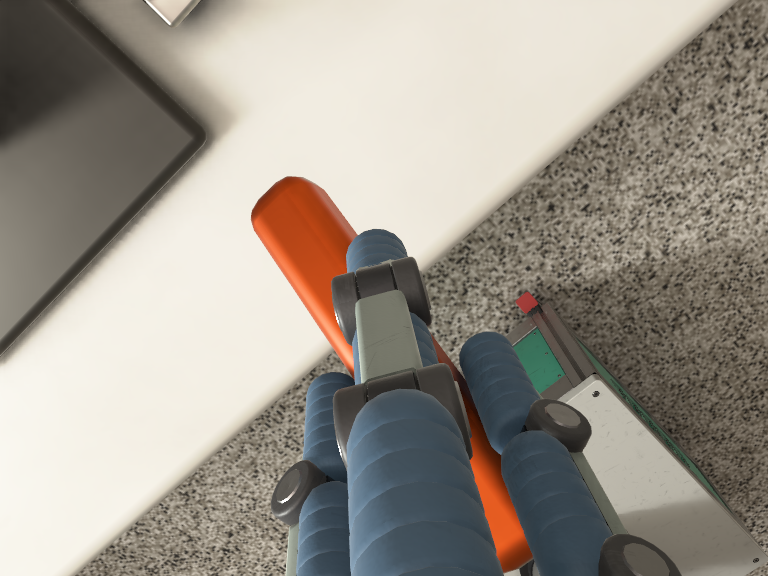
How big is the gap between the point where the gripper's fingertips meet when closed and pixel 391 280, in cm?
4.9

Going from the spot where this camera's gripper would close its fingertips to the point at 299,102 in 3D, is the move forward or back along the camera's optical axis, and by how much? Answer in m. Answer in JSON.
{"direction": "forward", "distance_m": 0.208}

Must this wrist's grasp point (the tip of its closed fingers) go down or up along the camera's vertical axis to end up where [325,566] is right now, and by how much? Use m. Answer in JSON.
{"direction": "down", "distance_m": 0.035}

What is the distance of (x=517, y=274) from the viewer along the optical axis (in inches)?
49.63

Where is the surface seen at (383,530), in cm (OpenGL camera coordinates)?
(0.0, -2.5, -6.8)

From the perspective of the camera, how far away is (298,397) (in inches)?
52.79

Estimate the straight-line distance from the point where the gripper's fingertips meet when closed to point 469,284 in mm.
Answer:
1099

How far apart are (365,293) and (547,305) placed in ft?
3.697

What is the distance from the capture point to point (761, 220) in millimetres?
1250

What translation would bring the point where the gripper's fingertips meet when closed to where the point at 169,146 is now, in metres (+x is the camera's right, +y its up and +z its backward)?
(-0.126, 0.099, -0.198)

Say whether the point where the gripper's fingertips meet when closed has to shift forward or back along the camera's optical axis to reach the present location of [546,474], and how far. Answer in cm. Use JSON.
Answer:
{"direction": "back", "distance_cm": 3.9}

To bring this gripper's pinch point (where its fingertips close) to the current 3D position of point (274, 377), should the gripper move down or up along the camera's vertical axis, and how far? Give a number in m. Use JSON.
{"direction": "down", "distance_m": 0.043}

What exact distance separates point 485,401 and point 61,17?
31.0cm

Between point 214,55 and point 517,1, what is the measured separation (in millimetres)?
171

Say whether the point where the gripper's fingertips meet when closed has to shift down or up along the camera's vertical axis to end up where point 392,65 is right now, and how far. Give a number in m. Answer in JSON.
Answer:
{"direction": "up", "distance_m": 0.146}

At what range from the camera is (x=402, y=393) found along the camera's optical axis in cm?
8.9

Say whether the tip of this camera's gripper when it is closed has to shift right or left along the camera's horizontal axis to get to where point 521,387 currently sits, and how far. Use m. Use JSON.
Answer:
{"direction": "right", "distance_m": 0.029}

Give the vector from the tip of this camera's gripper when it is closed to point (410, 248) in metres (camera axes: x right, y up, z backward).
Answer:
(0.012, 0.045, -0.250)

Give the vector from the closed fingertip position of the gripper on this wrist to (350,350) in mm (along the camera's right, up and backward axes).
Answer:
(-15, 2, -9)

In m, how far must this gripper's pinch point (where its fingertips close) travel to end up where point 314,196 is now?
0.059
